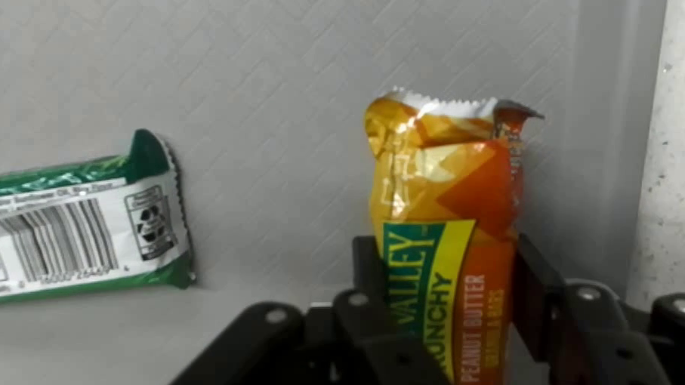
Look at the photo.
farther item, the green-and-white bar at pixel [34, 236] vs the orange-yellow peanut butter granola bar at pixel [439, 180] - The green-and-white bar.
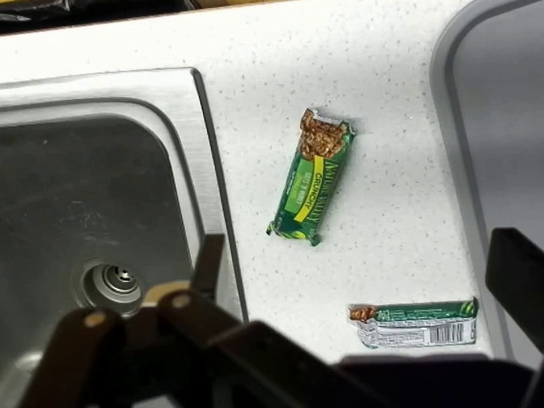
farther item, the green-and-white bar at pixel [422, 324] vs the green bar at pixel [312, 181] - The green-and-white bar.
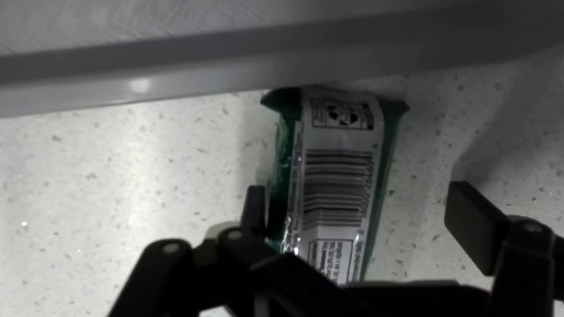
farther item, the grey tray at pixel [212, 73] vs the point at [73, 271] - The point at [73, 271].
